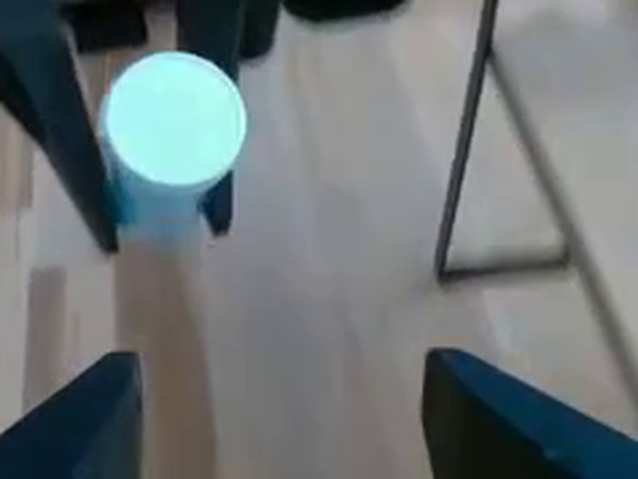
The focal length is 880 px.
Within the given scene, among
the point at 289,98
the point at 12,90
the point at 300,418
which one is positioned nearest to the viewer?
the point at 12,90

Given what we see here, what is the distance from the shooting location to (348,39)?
55.7 cm

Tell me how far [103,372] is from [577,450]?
0.165 ft

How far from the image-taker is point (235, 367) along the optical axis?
1.325ft

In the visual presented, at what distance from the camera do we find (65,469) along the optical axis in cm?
7.1

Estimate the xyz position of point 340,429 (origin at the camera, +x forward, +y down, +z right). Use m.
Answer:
(0.387, 0.083, 0.008)

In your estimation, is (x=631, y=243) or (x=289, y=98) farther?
(x=289, y=98)

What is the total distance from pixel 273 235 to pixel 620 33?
0.641 feet

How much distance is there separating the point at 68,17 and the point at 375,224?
0.255 metres

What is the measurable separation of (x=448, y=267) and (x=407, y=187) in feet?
0.187

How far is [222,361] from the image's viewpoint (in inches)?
15.97

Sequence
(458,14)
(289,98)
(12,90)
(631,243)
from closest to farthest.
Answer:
1. (12,90)
2. (631,243)
3. (289,98)
4. (458,14)

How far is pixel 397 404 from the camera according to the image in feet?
1.299

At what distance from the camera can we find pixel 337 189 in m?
0.477

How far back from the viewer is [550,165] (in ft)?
0.949

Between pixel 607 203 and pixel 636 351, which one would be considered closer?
pixel 636 351

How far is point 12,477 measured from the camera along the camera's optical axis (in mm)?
69

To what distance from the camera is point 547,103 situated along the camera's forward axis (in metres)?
0.307

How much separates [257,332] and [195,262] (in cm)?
5.2

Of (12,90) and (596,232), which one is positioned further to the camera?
(596,232)

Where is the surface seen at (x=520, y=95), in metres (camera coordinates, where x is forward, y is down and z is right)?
(0.310, -0.050, 0.068)

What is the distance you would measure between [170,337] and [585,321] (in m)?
0.196

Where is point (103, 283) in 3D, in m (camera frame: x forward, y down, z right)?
(0.430, 0.022, -0.109)
